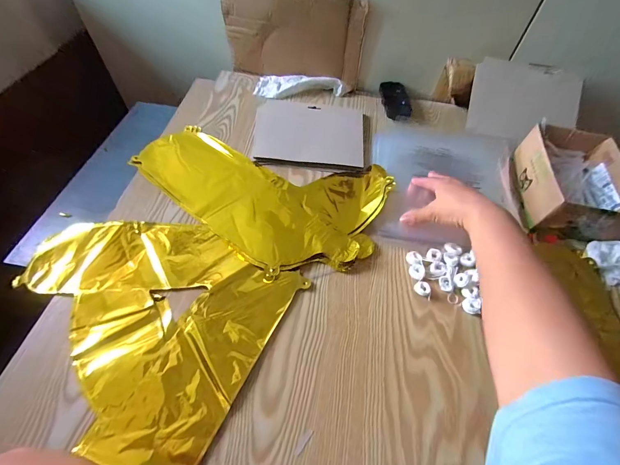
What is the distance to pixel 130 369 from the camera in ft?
1.131

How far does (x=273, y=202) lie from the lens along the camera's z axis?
49.1cm

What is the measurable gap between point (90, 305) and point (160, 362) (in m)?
0.124

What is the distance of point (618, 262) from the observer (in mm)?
445

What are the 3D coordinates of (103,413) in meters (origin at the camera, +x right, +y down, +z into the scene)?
(-0.216, 0.190, 0.322)

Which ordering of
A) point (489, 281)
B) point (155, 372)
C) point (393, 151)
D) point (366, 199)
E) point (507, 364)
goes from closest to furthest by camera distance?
point (507, 364)
point (489, 281)
point (155, 372)
point (366, 199)
point (393, 151)

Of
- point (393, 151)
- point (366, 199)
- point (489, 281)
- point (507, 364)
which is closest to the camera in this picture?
point (507, 364)

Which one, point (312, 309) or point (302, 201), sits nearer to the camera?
point (312, 309)

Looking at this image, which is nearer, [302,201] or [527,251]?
[527,251]

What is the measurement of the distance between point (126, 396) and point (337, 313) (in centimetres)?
25.4

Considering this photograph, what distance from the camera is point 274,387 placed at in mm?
346

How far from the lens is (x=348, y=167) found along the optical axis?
544 mm

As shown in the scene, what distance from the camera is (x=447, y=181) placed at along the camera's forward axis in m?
0.442

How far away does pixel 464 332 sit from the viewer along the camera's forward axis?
0.390 metres

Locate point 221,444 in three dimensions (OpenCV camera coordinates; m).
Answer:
(-0.091, 0.216, 0.313)

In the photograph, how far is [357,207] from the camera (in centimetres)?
48.5

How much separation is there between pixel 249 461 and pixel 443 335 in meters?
0.262

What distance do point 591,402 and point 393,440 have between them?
0.625 ft

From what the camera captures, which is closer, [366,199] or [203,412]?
[203,412]

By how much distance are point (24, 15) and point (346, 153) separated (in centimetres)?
92.0

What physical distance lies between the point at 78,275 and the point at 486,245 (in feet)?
1.643

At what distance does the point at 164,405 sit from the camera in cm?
33.0

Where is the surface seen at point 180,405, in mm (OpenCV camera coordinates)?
(-140, 186, 330)
